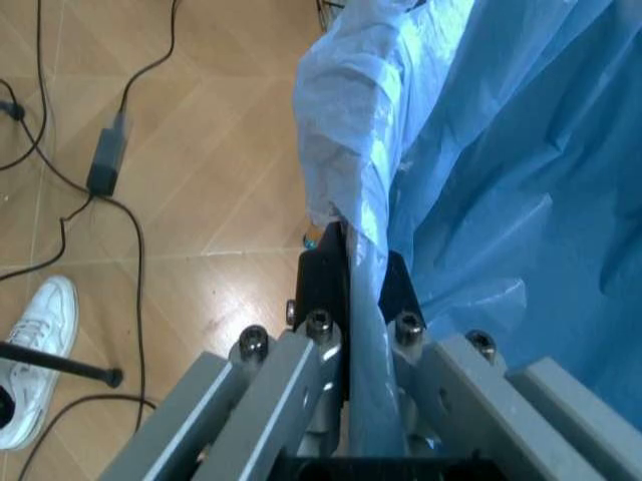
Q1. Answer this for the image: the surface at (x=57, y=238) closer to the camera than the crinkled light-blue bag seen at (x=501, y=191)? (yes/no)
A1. No.

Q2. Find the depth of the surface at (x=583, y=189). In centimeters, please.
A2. 19.3 centimeters.

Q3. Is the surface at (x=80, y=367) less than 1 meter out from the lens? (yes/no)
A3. Yes.

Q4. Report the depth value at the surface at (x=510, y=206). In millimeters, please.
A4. About 210 millimeters from the camera.

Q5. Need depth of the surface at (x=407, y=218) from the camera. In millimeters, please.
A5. Looks like 212 millimeters.

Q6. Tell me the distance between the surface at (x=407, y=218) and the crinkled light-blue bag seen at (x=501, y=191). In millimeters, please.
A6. It's about 61 millimeters.

